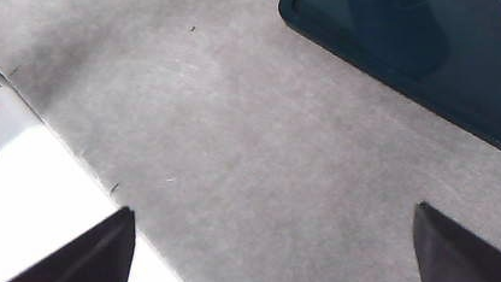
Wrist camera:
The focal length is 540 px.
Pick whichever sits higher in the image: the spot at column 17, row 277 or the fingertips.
The fingertips

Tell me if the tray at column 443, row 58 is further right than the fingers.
Yes

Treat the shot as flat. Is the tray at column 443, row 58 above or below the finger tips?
Above

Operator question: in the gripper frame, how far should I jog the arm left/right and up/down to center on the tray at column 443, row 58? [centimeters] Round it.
Right 12cm and down 4cm

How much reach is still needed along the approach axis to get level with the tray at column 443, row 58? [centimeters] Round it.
About 25cm

